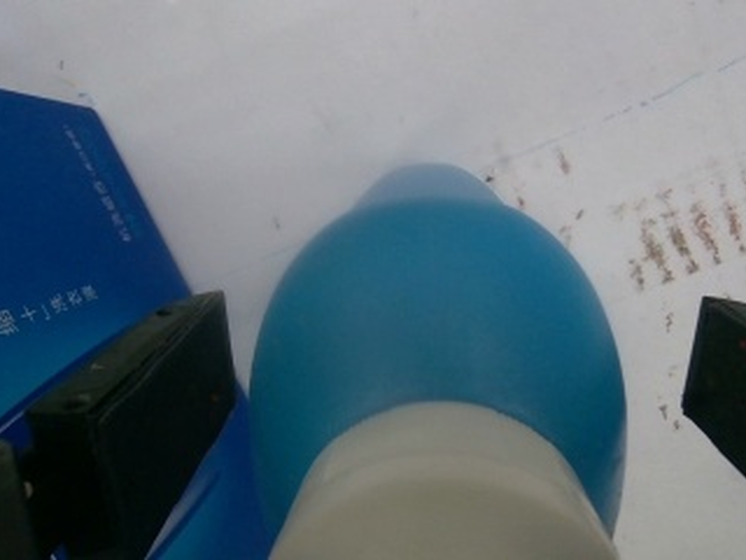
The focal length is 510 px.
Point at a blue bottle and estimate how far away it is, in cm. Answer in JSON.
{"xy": [434, 309], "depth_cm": 5.9}
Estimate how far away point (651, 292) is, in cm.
22.4
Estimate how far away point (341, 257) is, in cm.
6.3
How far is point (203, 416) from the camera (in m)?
0.09
